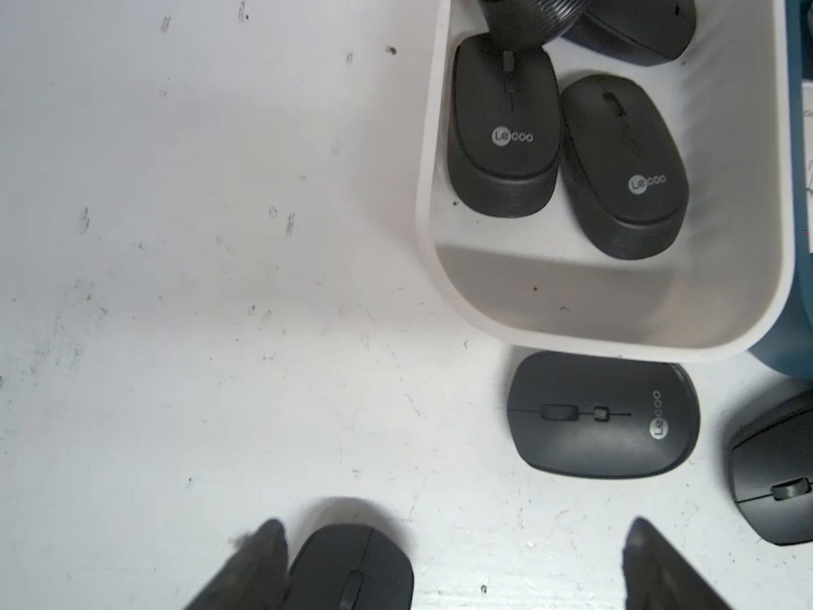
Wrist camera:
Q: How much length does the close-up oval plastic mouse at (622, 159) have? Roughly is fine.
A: 10 cm
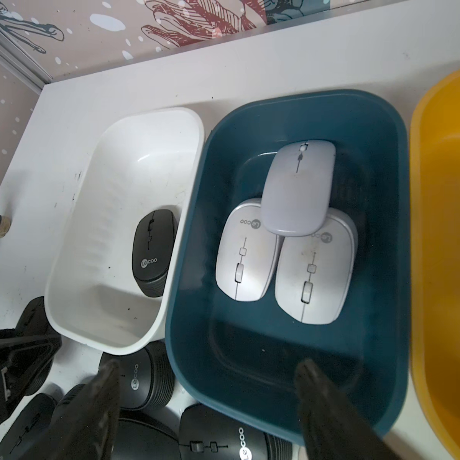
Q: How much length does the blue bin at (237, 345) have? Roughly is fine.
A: 25 cm
